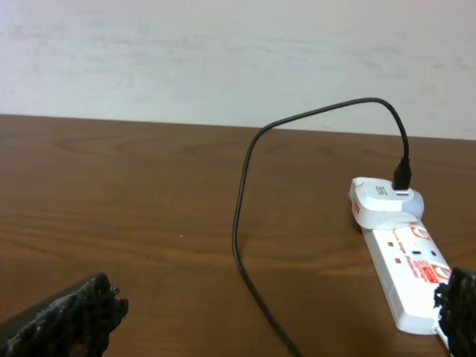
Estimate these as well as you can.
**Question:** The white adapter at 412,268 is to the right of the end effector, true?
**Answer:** yes

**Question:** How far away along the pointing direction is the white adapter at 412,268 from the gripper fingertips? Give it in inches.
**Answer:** about 6.5 in

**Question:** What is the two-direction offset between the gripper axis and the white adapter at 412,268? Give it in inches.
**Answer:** 4.9 in to the right; 4.8 in down

